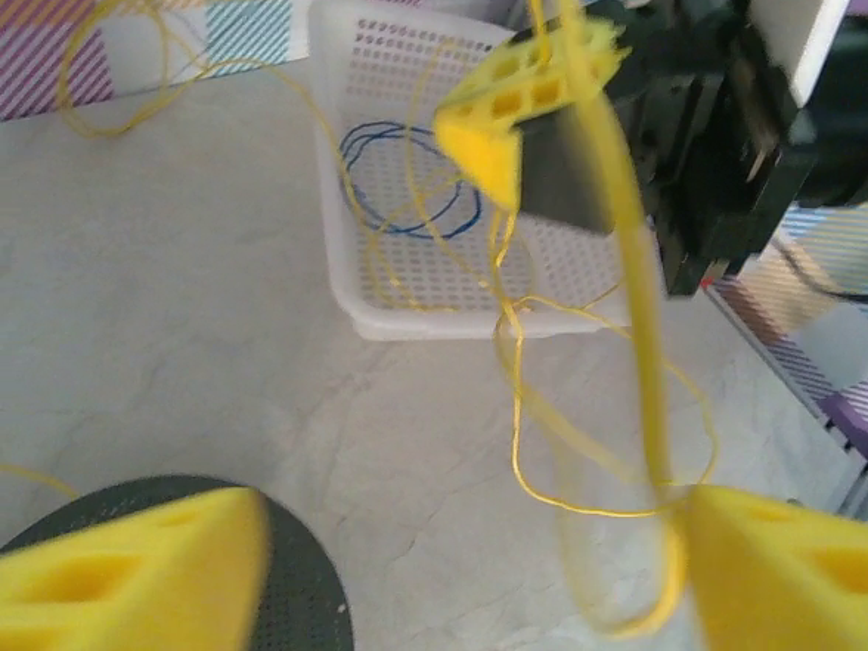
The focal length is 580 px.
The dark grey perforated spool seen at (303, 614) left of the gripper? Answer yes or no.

Yes.

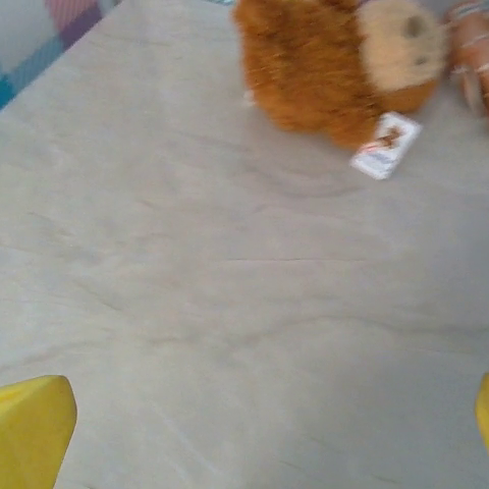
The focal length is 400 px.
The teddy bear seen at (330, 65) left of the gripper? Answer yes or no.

No.

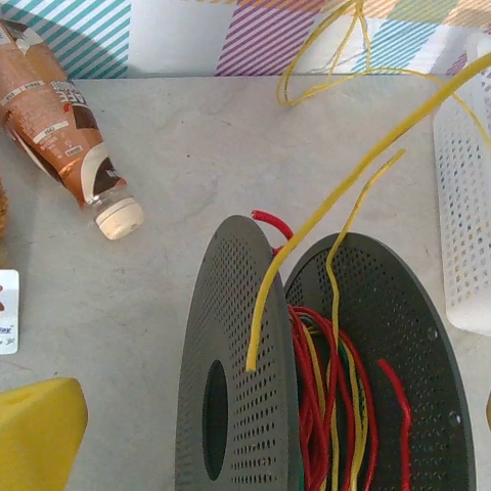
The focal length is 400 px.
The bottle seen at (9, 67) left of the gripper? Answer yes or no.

Yes.

